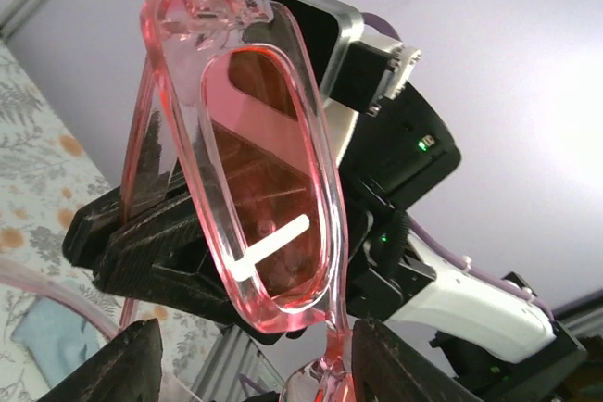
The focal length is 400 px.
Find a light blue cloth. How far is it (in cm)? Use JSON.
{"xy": [54, 331], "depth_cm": 46.1}
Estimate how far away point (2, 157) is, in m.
0.556
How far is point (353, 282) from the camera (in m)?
0.255
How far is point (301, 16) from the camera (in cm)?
14.5
